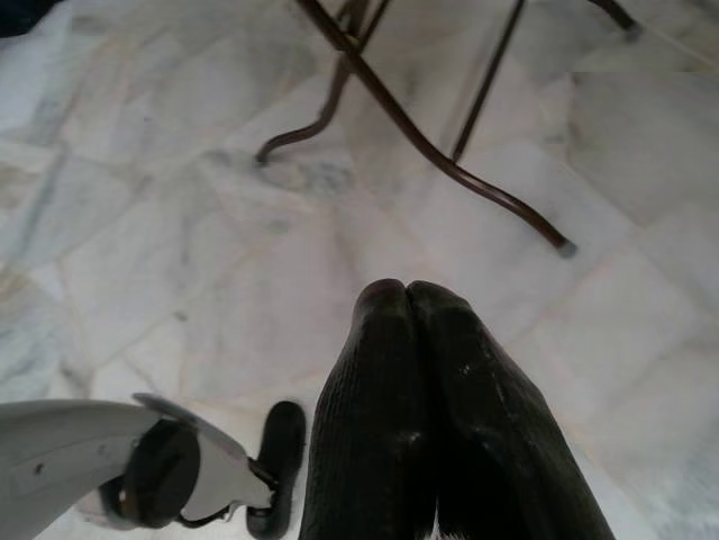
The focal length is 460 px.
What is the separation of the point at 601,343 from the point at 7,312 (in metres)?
1.192

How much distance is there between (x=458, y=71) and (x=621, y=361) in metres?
0.632

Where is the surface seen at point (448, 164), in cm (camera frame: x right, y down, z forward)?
(13.4, -15.3, 68.7)

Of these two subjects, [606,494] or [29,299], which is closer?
[606,494]

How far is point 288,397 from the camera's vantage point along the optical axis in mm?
747

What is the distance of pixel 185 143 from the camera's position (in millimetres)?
1059

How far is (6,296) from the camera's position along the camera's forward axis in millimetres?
1021

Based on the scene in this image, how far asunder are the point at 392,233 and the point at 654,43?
0.650 metres

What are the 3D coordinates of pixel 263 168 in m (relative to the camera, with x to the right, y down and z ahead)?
(-0.207, -0.207, 0.963)

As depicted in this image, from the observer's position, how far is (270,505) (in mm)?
637

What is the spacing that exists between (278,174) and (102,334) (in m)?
0.478

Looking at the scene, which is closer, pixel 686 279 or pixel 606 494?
pixel 606 494

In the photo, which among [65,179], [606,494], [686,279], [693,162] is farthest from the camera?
[65,179]

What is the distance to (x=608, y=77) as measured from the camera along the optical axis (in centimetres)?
88.1

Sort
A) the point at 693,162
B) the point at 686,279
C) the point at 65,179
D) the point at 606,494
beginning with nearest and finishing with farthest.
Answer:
1. the point at 606,494
2. the point at 686,279
3. the point at 693,162
4. the point at 65,179

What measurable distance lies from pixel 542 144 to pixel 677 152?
0.241 meters

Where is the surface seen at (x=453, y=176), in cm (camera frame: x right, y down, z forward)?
(14.3, -13.7, 69.3)

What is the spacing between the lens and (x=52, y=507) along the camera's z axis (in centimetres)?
27.5

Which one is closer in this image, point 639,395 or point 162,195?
point 639,395

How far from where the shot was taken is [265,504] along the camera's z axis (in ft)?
2.040

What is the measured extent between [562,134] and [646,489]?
60.2 centimetres

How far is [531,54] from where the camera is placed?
3.003ft

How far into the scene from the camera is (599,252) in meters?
0.724
